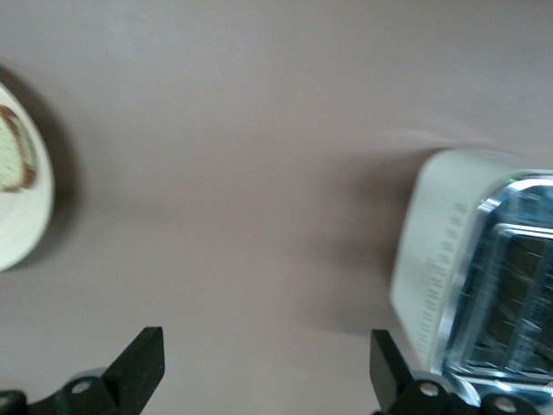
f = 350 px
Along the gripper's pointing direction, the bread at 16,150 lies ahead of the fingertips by 0.268 meters.
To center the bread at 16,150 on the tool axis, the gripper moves 0.317 meters left and 0.099 meters up.
